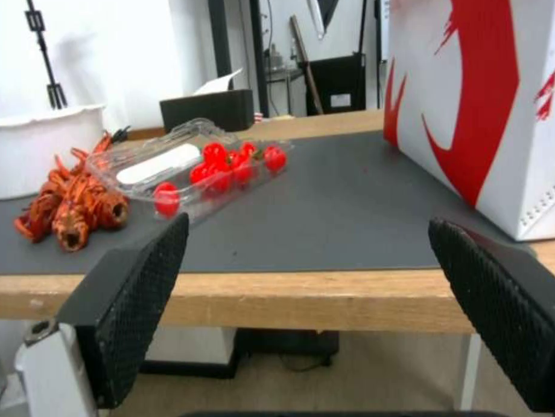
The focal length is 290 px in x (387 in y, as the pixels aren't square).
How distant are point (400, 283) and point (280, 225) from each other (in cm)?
12.8

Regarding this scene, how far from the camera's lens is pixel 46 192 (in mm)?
366

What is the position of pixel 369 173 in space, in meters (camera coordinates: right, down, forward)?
(0.120, -0.033, 0.375)

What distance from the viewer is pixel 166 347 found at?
1.189 m

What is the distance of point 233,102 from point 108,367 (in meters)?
0.719

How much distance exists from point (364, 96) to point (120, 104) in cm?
219.6

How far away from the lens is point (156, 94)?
87.2 centimetres

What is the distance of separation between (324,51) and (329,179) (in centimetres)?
248.0

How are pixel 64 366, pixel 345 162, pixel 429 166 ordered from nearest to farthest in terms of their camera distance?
1. pixel 64 366
2. pixel 429 166
3. pixel 345 162

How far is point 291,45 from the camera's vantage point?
264.4 cm

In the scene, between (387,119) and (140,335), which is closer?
(140,335)

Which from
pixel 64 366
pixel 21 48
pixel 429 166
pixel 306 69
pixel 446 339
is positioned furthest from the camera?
pixel 306 69

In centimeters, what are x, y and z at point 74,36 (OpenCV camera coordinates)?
(-60.7, -38.6, 88.6)

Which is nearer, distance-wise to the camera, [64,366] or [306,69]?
[64,366]

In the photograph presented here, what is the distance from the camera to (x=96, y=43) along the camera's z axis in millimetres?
877

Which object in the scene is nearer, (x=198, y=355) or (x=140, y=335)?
(x=140, y=335)

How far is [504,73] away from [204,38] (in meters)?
0.945

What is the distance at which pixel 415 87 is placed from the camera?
320mm

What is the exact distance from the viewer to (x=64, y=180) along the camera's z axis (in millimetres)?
462

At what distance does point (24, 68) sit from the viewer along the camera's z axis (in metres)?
0.947

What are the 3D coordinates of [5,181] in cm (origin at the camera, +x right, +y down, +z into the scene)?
(-44.4, -3.3, 48.5)

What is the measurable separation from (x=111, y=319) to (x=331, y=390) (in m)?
1.077

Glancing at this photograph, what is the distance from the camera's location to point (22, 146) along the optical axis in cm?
47.1
